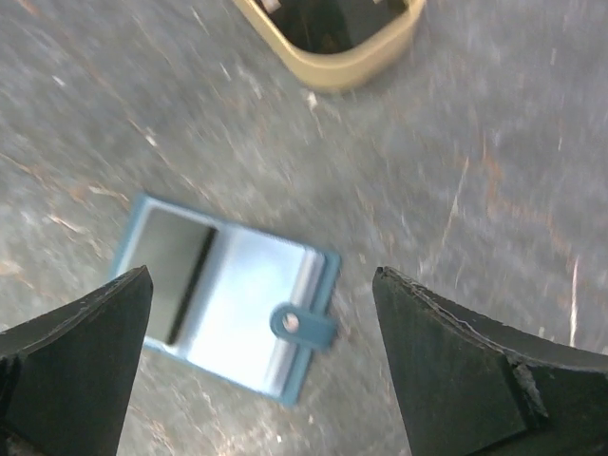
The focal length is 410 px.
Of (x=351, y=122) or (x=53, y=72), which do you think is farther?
(x=53, y=72)

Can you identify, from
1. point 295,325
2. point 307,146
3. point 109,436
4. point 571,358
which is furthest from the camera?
point 307,146

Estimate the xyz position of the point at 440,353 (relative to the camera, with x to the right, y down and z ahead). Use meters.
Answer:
(0.031, 0.029, 0.097)

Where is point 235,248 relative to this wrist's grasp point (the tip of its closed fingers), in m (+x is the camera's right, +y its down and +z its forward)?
(-0.032, -0.003, 0.128)

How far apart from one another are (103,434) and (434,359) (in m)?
0.085

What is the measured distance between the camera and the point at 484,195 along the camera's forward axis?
280 millimetres

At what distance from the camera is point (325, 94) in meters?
0.306

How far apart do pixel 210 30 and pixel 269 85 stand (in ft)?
0.242

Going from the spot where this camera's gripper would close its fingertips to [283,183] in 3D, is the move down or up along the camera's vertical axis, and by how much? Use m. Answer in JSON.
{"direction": "up", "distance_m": 0.049}

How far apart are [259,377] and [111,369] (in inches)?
6.33

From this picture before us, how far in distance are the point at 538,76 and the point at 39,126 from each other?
15.13 inches

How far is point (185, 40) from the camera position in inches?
12.93

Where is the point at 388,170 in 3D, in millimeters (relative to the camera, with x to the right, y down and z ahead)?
(57, -40, 290)

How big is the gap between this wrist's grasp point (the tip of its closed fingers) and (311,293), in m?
0.124

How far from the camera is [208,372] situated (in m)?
0.273

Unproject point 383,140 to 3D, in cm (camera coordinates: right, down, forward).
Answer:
(5.5, -6.2, 29.4)

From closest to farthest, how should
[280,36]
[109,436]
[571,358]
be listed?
[571,358] → [109,436] → [280,36]

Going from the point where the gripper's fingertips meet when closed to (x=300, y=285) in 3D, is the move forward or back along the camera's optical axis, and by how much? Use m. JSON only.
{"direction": "forward", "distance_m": 0.115}

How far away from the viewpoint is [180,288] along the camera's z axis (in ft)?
0.898

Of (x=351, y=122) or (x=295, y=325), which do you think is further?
(x=351, y=122)

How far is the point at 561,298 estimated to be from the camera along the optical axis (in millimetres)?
263

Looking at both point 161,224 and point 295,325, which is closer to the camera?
point 295,325

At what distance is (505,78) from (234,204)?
0.680 feet

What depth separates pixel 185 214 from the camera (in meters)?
0.285

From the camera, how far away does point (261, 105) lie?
0.309 meters

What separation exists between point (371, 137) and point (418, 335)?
208 millimetres

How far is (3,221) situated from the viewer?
31.4 centimetres
